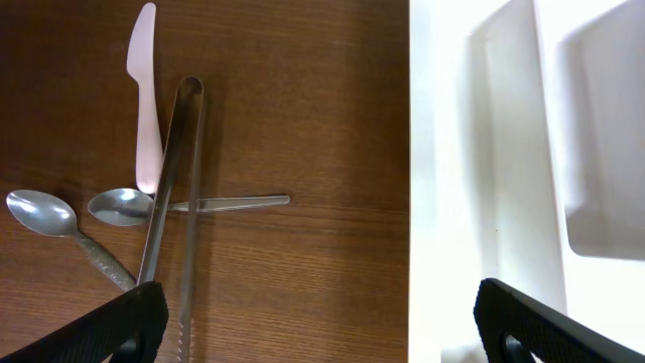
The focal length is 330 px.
> Should the TCP slide left or right to align with the spoon at (43, 213)?
Left.
> I need the approach-axis distance from the fingertips to the pale plastic knife. Round it.
22 cm.
> Could you work out how far sideways the hand must move to line up with the pale plastic knife? Round it.
15 cm left.
> find the forward offset of the spoon at (43, 213) from the fingertips along the gripper's axis
Round it.
12 cm.
> Do the fingers need to come up or go down in the wrist cam's view to aim at the pale plastic knife?
Up.
